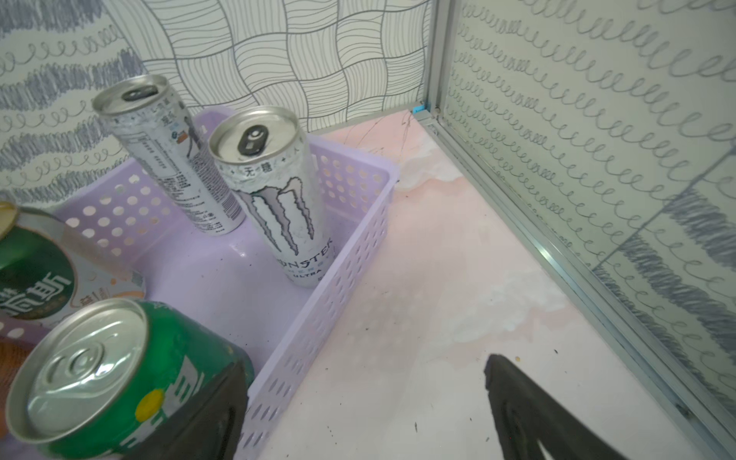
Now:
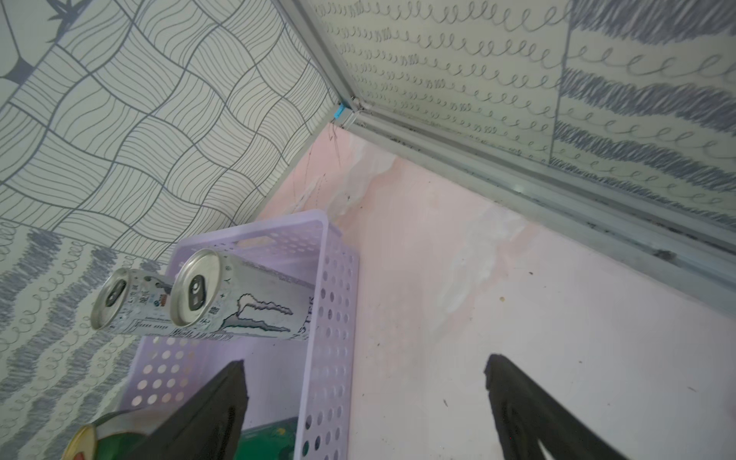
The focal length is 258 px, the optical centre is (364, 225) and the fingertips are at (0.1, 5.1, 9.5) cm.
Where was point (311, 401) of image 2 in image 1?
[296, 336]
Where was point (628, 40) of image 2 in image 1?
out of view
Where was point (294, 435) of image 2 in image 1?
[257, 361]
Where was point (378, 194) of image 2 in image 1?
[429, 195]
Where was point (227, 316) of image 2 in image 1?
[271, 184]
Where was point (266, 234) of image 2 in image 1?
[316, 154]
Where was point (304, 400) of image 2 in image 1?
[293, 332]
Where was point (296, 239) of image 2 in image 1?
[341, 178]
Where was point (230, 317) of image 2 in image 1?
[272, 189]
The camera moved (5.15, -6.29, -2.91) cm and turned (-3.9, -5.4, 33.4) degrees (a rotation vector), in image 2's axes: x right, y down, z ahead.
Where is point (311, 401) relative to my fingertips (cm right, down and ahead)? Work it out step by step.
Same point in image 1: (296, 336)
Lens distortion: small
Corrected for the turn = (296, 336) rotated by (3.9, 5.4, -33.4) degrees = (386, 327)
Disparity in x = 386 - 311 = 75 px
Pixels from centre = 386 - 364 = 22 px
Depth = (focal length * move right - pixels from centre * move ahead) / disparity = (258 * 5.15 - 22 * (-2.91)) / 75 = (1328.7 - (-64.02)) / 75 = 1392.72 / 75 = 18.6 cm
Right of the camera: about -3.8 cm
Down from the camera: about 11.9 cm
From the fingertips = (right, down, depth) - fingertips = (-3.8, 11.9, 18.6) - (0.1, 5.1, 9.5) = (-3.9, 6.8, 9.1) cm
Between the fingers? no
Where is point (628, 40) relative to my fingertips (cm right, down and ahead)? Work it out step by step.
Same point in image 1: out of view, so can't triangulate
Depth by eye: about 15.5 cm
Right of the camera: about 16.0 cm
Down from the camera: about -10.4 cm
From the fingertips = (right, down, depth) - fingertips = (16.0, -10.4, 15.5) - (0.1, 5.1, 9.5) = (15.9, -15.5, 6.0) cm
Between the fingers? no
